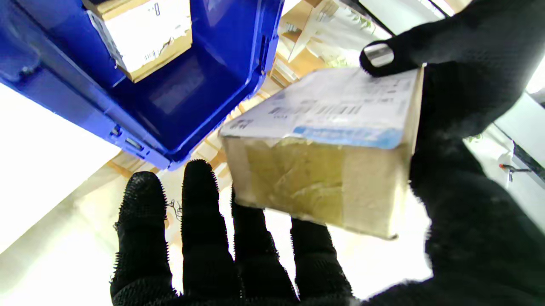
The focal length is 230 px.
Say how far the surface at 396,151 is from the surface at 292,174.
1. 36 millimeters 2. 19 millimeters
1
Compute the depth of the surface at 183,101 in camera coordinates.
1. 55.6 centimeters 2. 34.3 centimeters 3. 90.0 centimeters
2
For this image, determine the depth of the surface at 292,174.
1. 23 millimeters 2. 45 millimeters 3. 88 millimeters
3
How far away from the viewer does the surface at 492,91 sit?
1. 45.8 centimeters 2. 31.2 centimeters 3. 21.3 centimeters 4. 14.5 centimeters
4
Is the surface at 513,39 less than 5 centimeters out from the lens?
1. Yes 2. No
2
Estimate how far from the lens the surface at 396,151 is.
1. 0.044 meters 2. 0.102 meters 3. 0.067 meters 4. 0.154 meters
3
